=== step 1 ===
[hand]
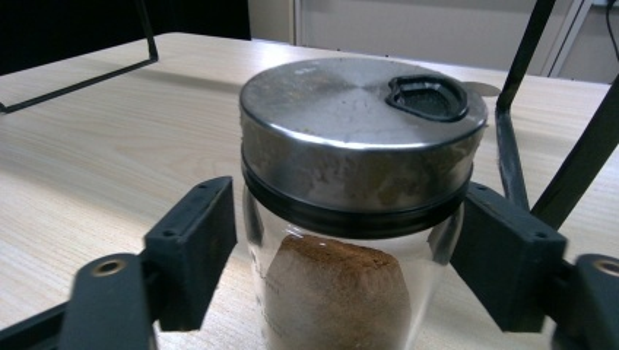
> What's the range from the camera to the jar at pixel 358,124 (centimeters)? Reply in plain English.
The estimated depth of the jar at pixel 358,124 from the camera is 5.1 cm.
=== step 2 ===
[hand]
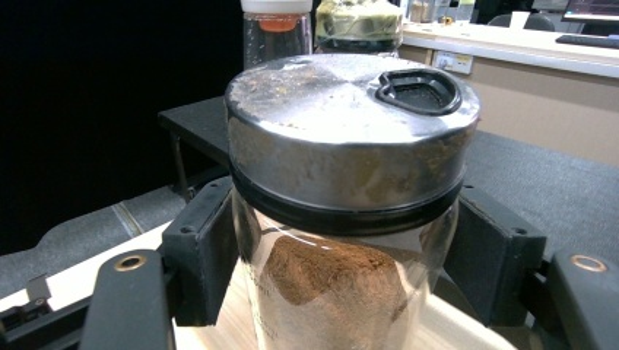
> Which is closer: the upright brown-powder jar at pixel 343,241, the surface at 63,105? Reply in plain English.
Looking at the upright brown-powder jar at pixel 343,241 and the surface at 63,105, the camera sits closer to the upright brown-powder jar at pixel 343,241.
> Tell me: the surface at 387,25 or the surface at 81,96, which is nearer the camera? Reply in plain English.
The nearer to the camera, of the surface at 387,25 and the surface at 81,96, is the surface at 387,25.
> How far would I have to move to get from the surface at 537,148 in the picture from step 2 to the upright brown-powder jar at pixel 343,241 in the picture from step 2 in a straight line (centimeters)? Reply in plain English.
The Euclidean distance from the surface at 537,148 in the picture from step 2 to the upright brown-powder jar at pixel 343,241 in the picture from step 2 measures 29.6 cm.
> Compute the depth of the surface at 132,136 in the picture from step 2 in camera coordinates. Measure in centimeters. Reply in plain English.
The photo places the surface at 132,136 in the picture from step 2 at a depth of 102.0 cm.
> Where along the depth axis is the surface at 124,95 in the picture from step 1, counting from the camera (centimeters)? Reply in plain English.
The photo places the surface at 124,95 in the picture from step 1 at a depth of 35.1 cm.
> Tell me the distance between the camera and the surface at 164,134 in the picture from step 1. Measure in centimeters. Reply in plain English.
The surface at 164,134 in the picture from step 1 is at a depth of 27.7 cm.
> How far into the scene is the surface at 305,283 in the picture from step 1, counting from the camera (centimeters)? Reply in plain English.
The camera sees the surface at 305,283 in the picture from step 1 at a depth of 6.4 cm.
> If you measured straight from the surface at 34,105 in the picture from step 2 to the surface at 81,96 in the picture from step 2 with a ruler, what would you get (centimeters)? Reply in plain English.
The straight-line distance between the surface at 34,105 in the picture from step 2 and the surface at 81,96 in the picture from step 2 is 10.8 cm.
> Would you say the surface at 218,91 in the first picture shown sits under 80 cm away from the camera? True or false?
true
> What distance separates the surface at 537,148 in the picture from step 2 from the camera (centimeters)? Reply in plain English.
Relative to the camera, the surface at 537,148 in the picture from step 2 sits at a depth of 27.2 cm.
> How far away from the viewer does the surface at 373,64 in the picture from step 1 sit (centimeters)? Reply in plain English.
The surface at 373,64 in the picture from step 1 lies at roughly 7.4 cm from the camera.
